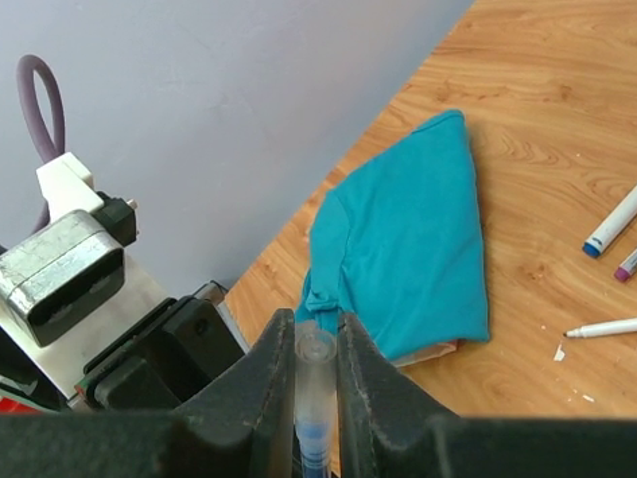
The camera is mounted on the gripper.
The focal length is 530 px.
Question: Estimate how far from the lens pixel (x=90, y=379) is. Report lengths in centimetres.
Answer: ~20.4 centimetres

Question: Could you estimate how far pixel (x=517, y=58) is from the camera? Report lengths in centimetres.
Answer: ~65.4 centimetres

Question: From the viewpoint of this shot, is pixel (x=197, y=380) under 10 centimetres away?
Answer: No

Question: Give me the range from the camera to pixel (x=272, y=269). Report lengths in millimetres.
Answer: ~762 millimetres

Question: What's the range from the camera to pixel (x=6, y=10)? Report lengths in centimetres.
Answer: ~62.5 centimetres

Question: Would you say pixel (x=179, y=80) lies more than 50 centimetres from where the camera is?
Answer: Yes

